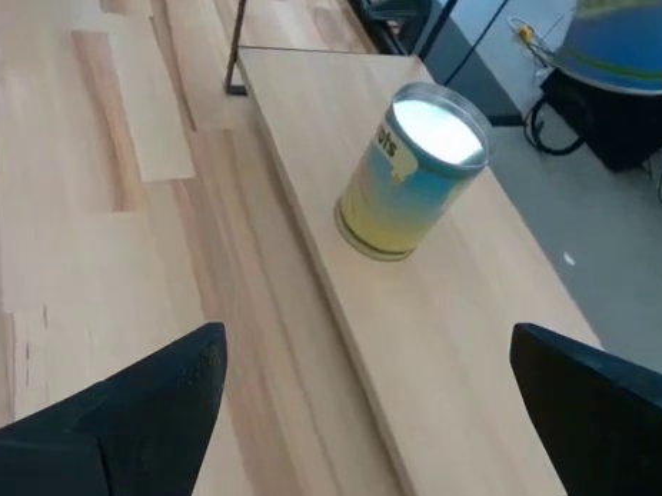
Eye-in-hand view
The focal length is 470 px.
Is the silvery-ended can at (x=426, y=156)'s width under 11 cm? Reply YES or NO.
YES.
